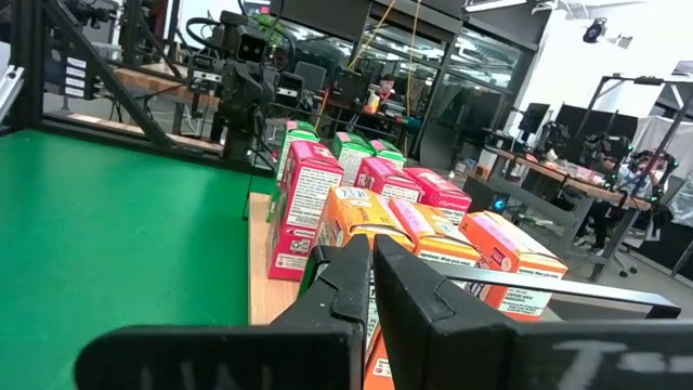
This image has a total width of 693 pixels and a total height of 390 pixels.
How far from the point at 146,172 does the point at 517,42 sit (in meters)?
5.333

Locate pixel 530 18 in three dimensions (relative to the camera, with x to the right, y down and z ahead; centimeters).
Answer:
(251.6, -241.5, 477.1)

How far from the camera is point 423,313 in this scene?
6.2 cm

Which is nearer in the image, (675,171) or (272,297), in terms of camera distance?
(272,297)

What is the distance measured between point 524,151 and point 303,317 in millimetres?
4085

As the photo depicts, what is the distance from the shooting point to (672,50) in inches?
146.93

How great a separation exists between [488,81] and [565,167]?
2.236 meters

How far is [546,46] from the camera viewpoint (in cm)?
483.2

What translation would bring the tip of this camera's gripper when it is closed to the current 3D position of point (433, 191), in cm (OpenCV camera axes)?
(7.5, -2.4, 23.3)

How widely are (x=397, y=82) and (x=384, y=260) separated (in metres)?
4.922

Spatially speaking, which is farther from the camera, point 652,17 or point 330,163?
point 652,17

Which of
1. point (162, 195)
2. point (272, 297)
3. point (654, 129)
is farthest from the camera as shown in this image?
point (654, 129)

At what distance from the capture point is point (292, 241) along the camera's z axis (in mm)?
321

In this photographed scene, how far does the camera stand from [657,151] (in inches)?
115.31

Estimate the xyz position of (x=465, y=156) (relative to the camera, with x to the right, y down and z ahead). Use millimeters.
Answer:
(1710, -570, 5048)

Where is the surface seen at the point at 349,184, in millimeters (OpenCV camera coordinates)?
(5, -15, 448)

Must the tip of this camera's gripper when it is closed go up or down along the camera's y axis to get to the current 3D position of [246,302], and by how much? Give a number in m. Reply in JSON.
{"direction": "down", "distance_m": 0.085}

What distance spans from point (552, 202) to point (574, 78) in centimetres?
226.3

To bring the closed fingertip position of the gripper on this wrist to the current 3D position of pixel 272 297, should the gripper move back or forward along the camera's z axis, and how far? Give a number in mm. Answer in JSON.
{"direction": "forward", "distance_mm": 183}

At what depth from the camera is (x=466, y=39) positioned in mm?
4727

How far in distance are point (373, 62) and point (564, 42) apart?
8.476 feet

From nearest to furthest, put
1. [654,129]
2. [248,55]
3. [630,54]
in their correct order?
[248,55], [654,129], [630,54]

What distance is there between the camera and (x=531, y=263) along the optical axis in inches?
8.94

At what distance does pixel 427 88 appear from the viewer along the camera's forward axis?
477.9cm

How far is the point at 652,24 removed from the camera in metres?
3.941

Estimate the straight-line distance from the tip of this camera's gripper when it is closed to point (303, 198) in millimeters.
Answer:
203

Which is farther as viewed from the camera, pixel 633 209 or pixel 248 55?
pixel 633 209
